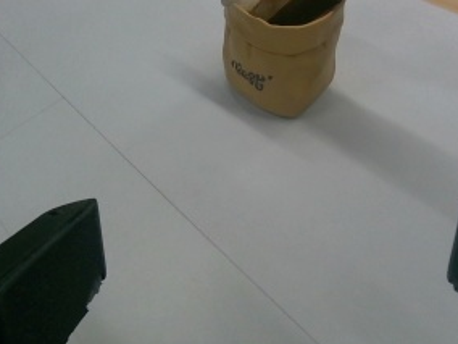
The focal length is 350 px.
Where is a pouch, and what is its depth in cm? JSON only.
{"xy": [281, 60], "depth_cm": 22.0}
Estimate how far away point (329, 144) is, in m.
0.250
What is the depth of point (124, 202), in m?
0.240
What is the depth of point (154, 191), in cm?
24.3
